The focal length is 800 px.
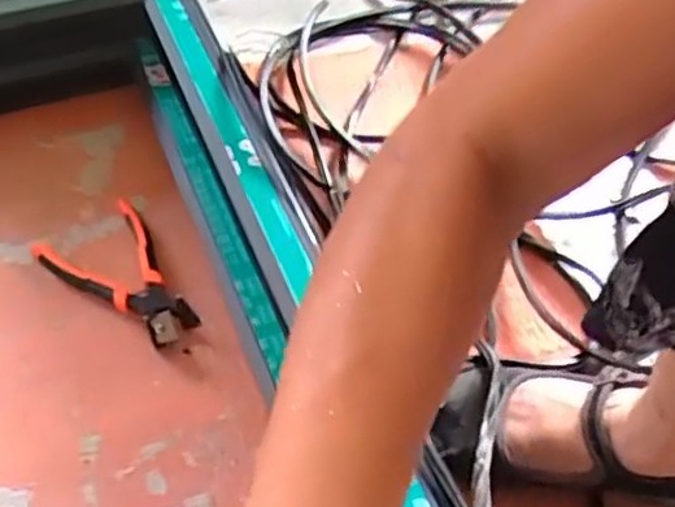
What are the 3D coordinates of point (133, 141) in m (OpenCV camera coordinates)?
(-0.208, -0.114, 0.807)

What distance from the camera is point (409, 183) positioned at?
1.033 ft

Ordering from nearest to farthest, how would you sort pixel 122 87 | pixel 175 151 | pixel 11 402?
1. pixel 11 402
2. pixel 175 151
3. pixel 122 87

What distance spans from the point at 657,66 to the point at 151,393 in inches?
18.87

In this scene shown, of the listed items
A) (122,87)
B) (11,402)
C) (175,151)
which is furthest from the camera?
(122,87)

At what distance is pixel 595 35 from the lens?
28.2 cm

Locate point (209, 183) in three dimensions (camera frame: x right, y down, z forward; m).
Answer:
(-0.113, -0.061, 0.702)

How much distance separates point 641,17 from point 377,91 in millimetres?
635

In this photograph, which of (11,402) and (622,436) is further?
(11,402)

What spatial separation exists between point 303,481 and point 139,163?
0.589m

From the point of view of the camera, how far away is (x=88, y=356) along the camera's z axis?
0.657 m

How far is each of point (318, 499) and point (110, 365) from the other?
1.384 ft

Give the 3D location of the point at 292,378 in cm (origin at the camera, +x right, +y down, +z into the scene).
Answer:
(-1.7, 4.7, 30.3)

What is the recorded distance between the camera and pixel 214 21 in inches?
37.44

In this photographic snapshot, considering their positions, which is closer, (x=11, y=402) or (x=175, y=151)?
(x=11, y=402)

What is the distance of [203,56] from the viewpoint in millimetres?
706

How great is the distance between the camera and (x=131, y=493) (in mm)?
586

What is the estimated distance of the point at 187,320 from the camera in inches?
26.23

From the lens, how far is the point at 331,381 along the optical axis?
0.288 m

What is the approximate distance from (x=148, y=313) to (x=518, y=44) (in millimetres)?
438

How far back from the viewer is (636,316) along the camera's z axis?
38.5 cm

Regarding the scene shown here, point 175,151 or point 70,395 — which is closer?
point 70,395

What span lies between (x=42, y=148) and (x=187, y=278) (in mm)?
227
